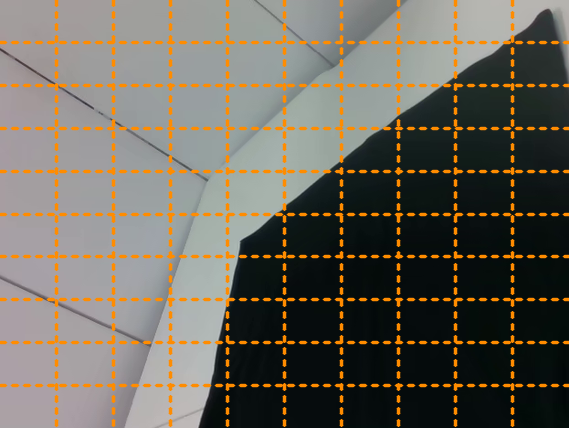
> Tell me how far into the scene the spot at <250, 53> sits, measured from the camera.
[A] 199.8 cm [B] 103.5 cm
[B] 103.5 cm
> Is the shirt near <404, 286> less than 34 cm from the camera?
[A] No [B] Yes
[A] No
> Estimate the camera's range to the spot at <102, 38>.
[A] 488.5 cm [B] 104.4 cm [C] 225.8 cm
[B] 104.4 cm
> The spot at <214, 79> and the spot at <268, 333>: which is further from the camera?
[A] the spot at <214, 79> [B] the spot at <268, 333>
[A] the spot at <214, 79>
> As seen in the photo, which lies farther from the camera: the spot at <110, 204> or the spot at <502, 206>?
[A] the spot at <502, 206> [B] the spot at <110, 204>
[B] the spot at <110, 204>
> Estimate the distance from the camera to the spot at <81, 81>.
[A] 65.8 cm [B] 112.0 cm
[B] 112.0 cm
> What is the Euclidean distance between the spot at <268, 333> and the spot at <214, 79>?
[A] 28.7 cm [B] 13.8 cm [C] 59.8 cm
[C] 59.8 cm
